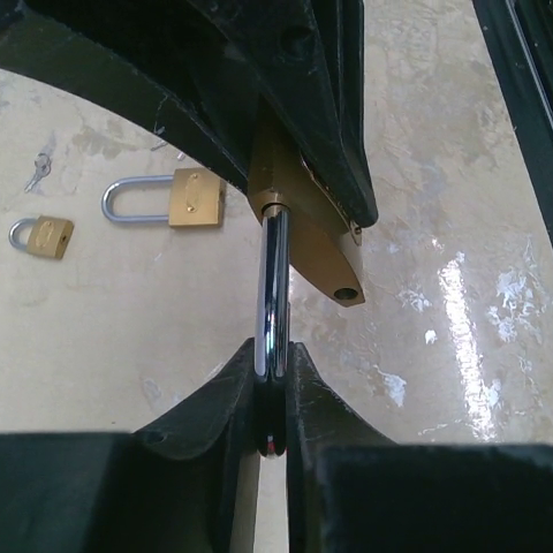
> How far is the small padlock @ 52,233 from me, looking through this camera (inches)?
approx. 15.8 inches
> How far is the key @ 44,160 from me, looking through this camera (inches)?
approx. 17.5 inches
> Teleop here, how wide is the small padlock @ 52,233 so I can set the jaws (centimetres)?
approx. 3.7 centimetres
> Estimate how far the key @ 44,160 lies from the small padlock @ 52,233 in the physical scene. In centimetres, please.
approx. 9.3 centimetres
